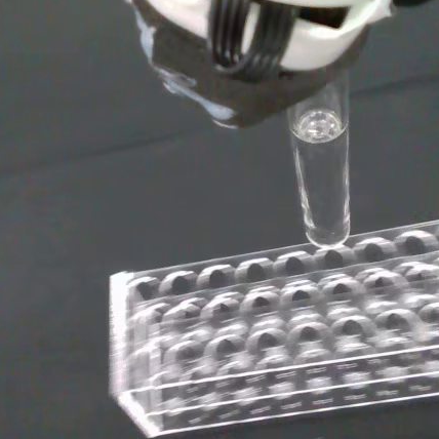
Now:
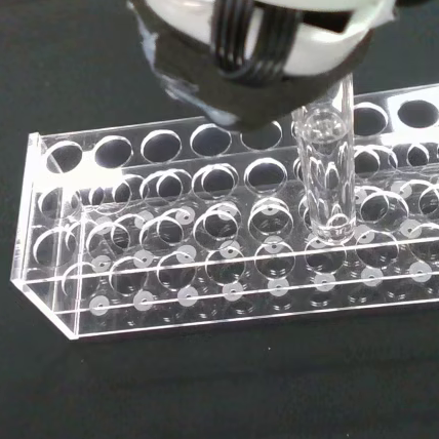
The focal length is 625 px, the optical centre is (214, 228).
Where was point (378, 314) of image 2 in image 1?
[405, 405]
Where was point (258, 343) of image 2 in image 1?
[306, 434]
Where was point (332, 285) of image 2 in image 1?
[364, 384]
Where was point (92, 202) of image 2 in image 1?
[164, 322]
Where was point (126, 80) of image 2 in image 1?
[182, 216]
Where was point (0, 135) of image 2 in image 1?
[83, 267]
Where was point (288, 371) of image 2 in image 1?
out of view
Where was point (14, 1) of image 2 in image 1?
[88, 155]
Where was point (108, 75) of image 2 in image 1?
[167, 212]
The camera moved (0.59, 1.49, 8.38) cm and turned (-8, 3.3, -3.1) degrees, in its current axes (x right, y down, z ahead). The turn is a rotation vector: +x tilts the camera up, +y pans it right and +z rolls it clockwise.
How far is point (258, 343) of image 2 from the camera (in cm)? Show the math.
Match in image 1: (306, 434)
Lens distortion: small
Corrected for the turn = (306, 434) rotated by (8, -3.3, 3.1) degrees = (258, 343)
Disparity in x = 258 − 258 = 0 px, too small to triangulate
Depth by eye ≈ 31.5 cm
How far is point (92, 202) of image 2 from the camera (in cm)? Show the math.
Match in image 1: (164, 322)
Lens distortion: small
Corrected for the turn = (164, 322) rotated by (8, -3.3, 3.1) degrees = (126, 231)
Disparity in x = 126 − 92 = 34 px
Pixels from centre = 126 − 214 = -88 px
Depth = (focal length × move right − pixels from centre × move ahead) / disparity = (625 × 0.59 − (-88) × 8.38) / 34 = (368.75 − (-737.44)) / 34 = 1106.19 / 34 = 32.5 cm
